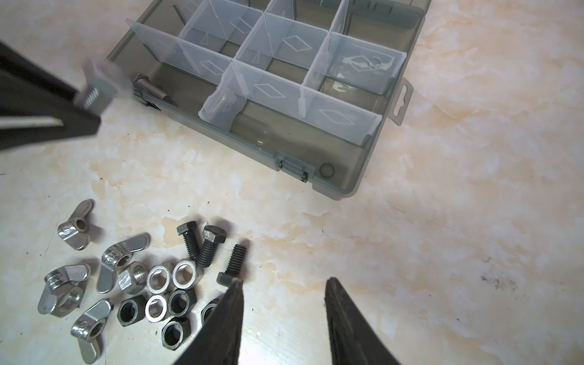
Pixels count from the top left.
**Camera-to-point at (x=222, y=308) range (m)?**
0.075 m

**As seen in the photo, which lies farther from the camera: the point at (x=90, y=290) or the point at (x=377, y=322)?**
The point at (x=90, y=290)

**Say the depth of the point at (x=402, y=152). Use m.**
0.214 m

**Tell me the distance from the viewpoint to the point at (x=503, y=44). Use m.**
0.238 m

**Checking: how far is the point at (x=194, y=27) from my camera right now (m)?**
0.227 m

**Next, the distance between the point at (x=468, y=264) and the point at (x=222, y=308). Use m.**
0.214 m

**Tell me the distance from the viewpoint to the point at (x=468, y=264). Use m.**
0.180 m

